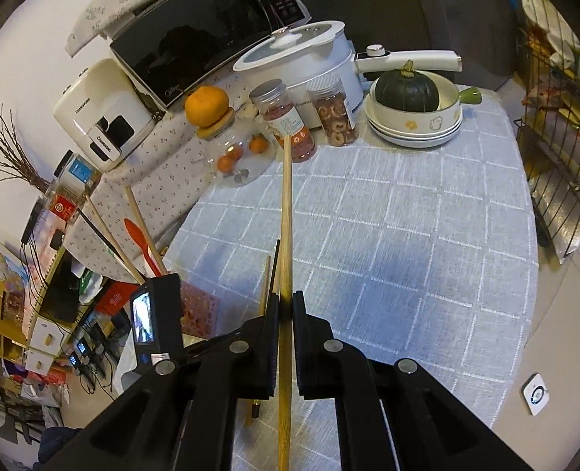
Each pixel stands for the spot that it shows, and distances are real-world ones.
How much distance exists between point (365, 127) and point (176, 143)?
479 mm

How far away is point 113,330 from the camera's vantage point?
786 millimetres

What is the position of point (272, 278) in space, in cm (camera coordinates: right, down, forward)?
(-2.2, 5.5, 30.5)

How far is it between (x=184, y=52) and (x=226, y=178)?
0.34m

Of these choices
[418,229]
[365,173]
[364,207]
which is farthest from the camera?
[365,173]

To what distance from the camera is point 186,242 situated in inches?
17.37

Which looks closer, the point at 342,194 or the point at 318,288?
the point at 318,288

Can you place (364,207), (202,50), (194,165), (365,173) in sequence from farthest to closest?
(194,165), (202,50), (365,173), (364,207)

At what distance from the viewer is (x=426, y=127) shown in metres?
0.27

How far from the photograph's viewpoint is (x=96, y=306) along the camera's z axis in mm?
776

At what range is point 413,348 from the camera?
0.20m

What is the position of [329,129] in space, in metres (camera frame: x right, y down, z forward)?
(0.067, -0.177, 0.367)

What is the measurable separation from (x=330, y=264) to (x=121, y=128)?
61.0cm

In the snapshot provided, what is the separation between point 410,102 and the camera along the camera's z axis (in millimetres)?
260

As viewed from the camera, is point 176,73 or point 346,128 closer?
point 346,128

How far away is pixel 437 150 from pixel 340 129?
16.4cm

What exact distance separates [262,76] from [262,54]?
7.0 centimetres

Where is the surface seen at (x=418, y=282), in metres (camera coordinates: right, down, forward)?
(0.145, 0.052, 0.237)

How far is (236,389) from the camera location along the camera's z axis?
0.06 metres

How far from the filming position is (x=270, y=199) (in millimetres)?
395

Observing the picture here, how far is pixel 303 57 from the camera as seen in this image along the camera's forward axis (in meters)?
0.30

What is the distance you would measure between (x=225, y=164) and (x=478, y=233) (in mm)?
441

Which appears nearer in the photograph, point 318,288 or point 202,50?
point 318,288
